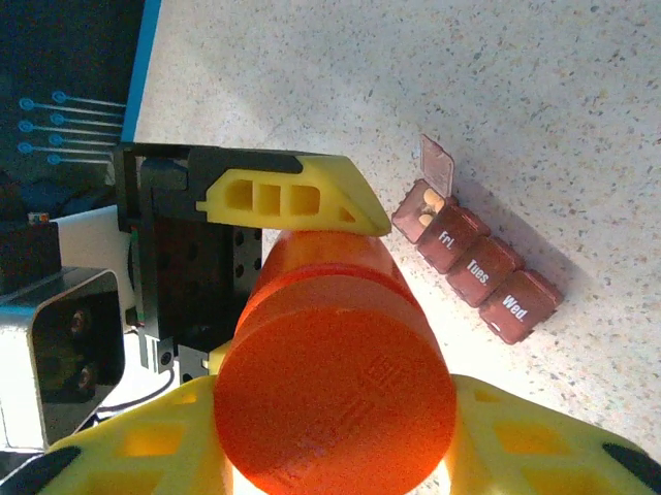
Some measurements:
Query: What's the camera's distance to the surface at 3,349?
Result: 9.6 cm
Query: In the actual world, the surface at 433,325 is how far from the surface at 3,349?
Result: 24.9 cm
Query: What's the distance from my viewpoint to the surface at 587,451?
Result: 6.1 cm
